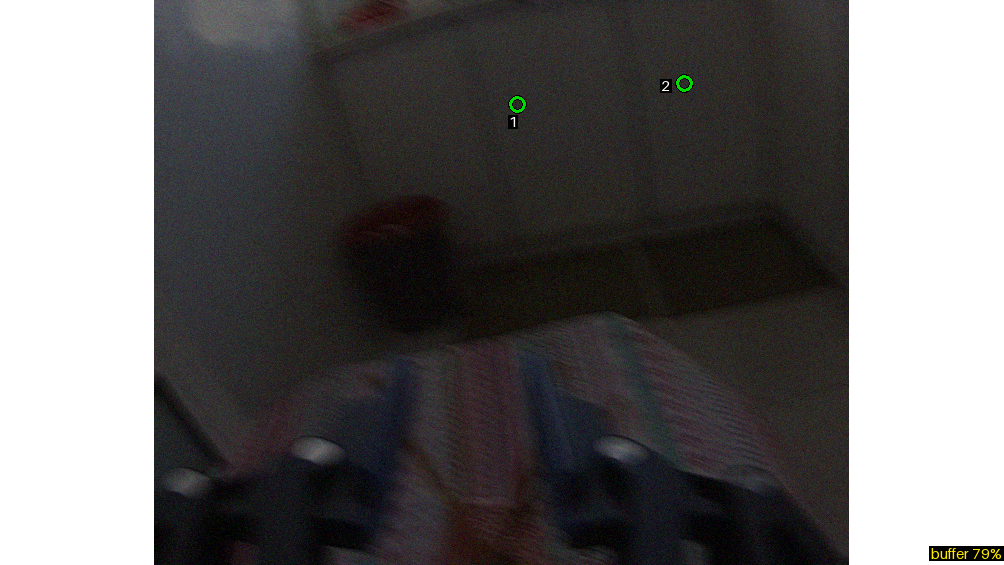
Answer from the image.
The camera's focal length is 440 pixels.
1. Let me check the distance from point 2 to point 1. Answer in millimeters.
~457mm.
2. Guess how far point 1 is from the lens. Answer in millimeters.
~1095mm.
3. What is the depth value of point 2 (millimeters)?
~1025mm.
